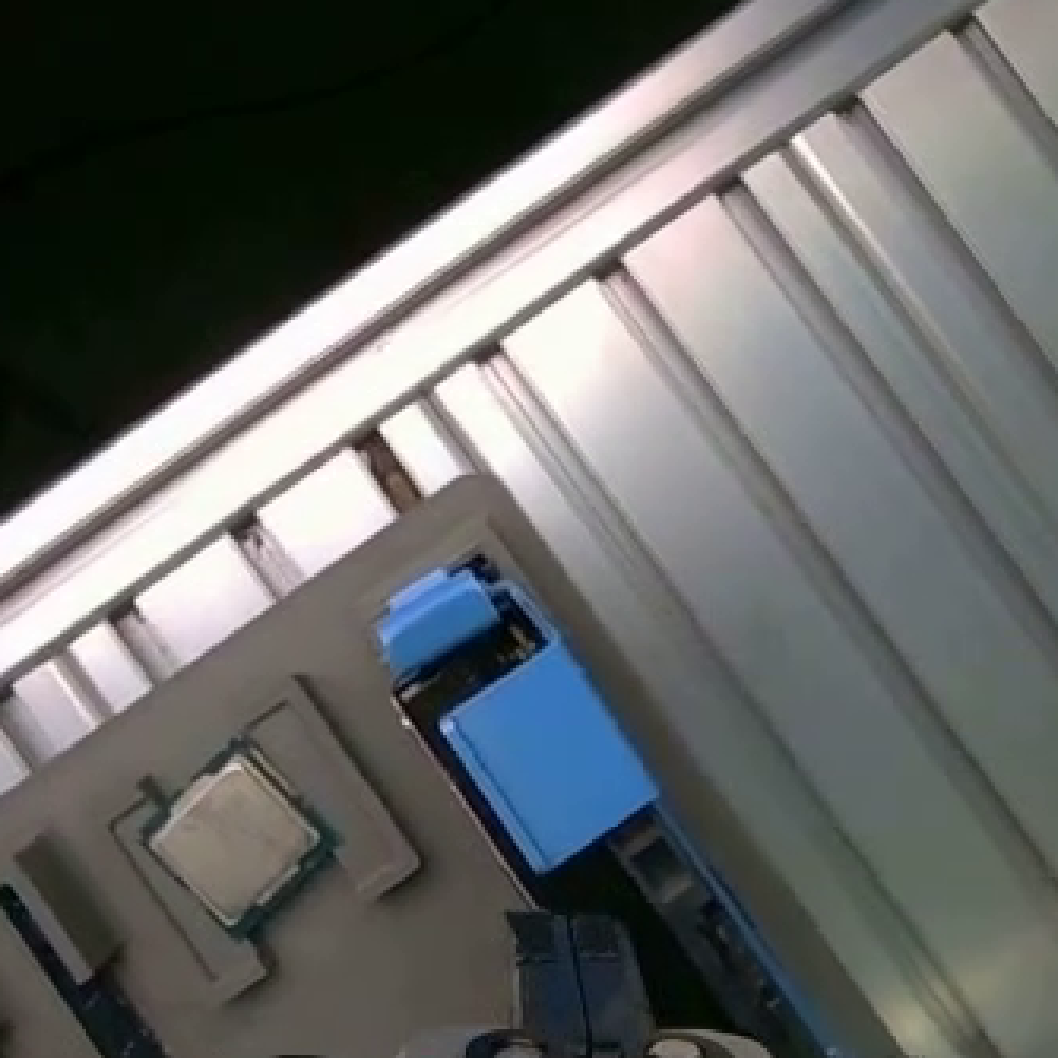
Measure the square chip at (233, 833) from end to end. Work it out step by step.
Real size ≈ 3.6 cm
Edge pixels: (187, 787), (290, 890)
Apparent size = √((290 - 187)² + (890 - 787)²) = 146 px
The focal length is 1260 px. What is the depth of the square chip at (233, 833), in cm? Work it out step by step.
Depth = focal length · real size / apparent size = 1260 · 3.6 / 146 = 31.1 cm
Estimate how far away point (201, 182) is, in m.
1.142
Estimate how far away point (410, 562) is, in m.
0.324
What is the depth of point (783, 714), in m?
0.334
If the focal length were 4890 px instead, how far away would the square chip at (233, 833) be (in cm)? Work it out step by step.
Depth = focal length · real size / apparent size = 4890 · 3.6 / 146 = 120.6 cm
